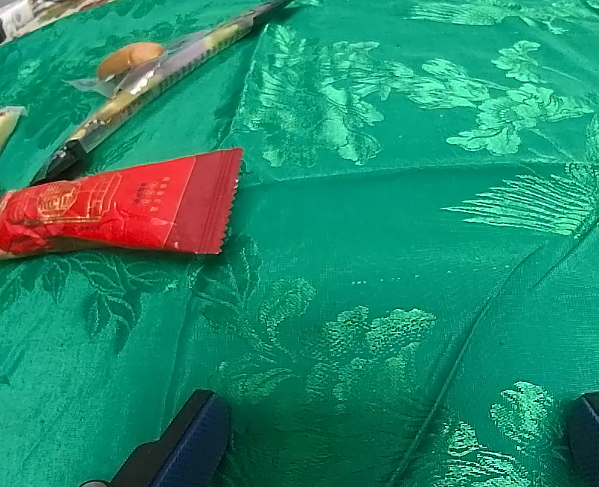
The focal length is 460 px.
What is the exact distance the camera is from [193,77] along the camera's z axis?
0.824 ft

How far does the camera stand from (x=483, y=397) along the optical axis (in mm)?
109

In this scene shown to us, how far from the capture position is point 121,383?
0.434 feet

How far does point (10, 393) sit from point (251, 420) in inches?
3.81

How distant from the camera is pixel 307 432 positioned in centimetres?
11.2

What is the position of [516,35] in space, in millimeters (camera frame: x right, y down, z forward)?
(129, -133, 243)

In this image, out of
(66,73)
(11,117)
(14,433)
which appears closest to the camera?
(14,433)

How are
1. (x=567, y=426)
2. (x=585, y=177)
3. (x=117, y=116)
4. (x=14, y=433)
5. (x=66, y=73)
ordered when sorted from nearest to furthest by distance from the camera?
(x=567, y=426), (x=14, y=433), (x=585, y=177), (x=117, y=116), (x=66, y=73)

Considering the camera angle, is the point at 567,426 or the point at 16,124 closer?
the point at 567,426

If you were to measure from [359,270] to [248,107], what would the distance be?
11.4 cm

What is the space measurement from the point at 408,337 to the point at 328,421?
33 mm

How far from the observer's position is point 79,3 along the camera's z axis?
79.0cm

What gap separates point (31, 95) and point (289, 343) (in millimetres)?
313

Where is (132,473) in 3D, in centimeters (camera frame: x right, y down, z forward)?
(-3.5, 4.4, 7.9)

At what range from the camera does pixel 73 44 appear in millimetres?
366

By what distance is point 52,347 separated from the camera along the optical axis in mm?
147

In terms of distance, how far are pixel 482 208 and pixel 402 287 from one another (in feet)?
0.146

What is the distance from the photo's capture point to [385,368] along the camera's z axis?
120mm

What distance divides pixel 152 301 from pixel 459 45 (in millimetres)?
212

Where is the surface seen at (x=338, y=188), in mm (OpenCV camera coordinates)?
(14, -20, 169)

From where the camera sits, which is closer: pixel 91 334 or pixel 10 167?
pixel 91 334

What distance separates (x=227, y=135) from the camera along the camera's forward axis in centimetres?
20.6

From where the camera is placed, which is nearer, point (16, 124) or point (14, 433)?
point (14, 433)
